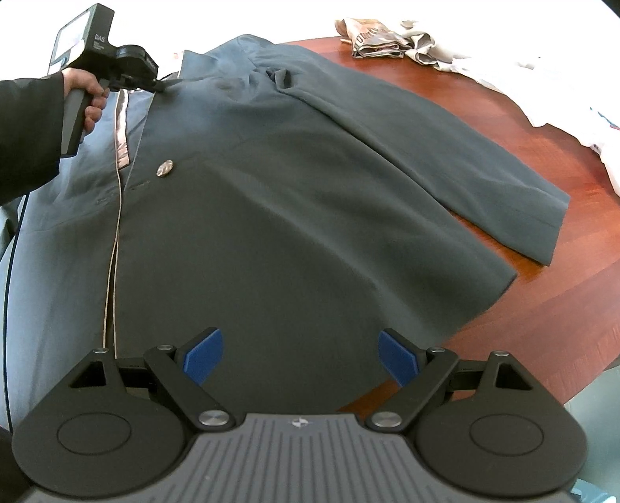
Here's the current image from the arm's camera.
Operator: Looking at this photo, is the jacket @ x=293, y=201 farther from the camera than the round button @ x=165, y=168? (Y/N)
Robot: N.
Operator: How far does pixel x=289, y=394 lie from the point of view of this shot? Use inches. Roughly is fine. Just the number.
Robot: 7
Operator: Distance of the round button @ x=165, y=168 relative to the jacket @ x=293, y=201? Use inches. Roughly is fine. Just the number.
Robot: 6
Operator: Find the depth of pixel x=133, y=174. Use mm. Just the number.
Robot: 279
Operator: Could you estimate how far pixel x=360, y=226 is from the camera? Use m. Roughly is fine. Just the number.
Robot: 0.22
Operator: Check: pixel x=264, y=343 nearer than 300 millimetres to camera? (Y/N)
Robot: Y.
